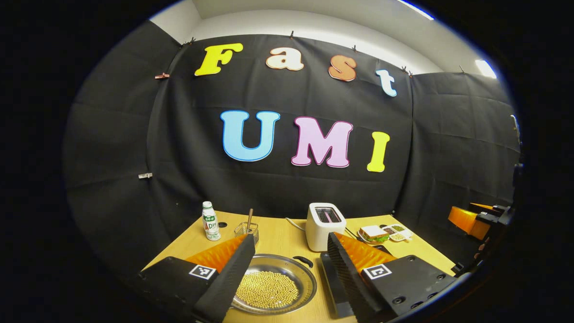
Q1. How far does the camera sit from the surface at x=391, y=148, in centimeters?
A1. 88.9cm

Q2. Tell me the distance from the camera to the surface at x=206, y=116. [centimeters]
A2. 80.2cm

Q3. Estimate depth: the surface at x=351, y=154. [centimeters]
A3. 88.8cm

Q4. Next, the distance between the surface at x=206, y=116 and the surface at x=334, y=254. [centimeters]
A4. 95.7cm

